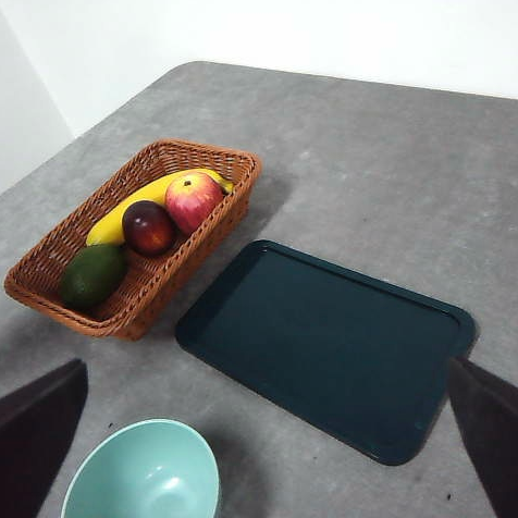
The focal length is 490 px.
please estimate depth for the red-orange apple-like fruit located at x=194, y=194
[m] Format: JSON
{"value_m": 0.580}
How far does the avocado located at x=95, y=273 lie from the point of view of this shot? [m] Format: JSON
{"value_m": 0.556}
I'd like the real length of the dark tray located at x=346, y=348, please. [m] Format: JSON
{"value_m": 0.269}
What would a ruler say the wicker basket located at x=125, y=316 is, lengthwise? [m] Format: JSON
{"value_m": 0.298}
